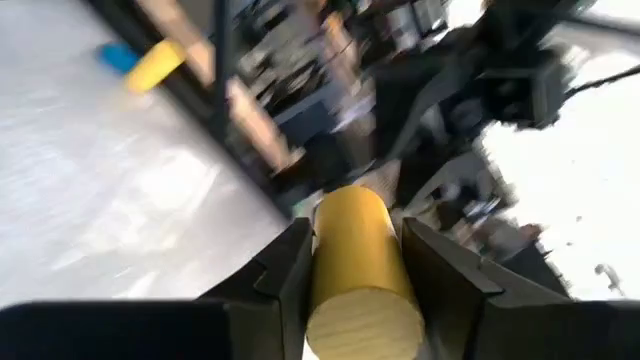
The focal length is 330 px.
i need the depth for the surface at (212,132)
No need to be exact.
It's 17 inches away.
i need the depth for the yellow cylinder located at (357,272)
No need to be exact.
It's 3 inches away.
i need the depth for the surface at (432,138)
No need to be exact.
It's 10 inches away.
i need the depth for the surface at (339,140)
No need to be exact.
It's 18 inches away.
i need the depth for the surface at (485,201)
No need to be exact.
It's 12 inches away.
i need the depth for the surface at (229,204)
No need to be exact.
It's 17 inches away.
